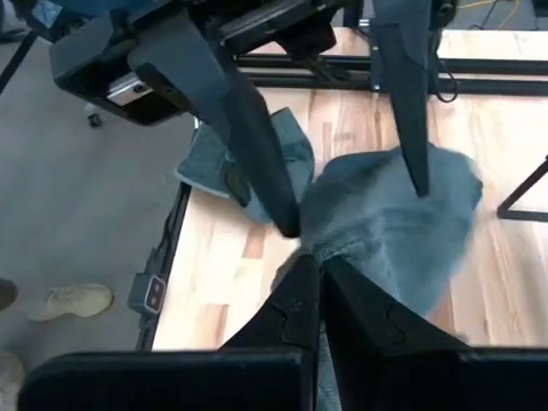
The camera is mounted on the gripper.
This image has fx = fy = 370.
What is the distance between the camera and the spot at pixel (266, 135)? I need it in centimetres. 12.8 centimetres
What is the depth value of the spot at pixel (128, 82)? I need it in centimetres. 15.8 centimetres
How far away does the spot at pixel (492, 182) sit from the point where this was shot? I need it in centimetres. 58.5 centimetres
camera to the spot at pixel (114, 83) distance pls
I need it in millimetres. 157 millimetres
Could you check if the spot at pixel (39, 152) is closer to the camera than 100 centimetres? no
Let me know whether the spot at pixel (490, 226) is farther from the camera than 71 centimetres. no
